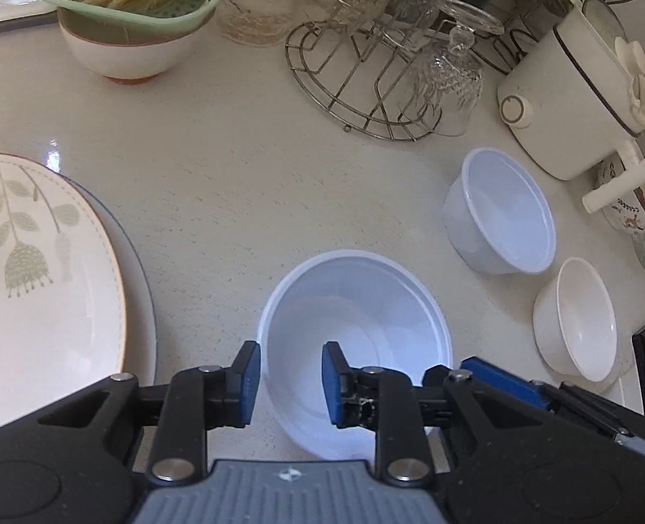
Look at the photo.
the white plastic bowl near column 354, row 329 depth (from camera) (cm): 23.3
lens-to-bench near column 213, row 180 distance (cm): 26.0
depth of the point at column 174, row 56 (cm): 23.5
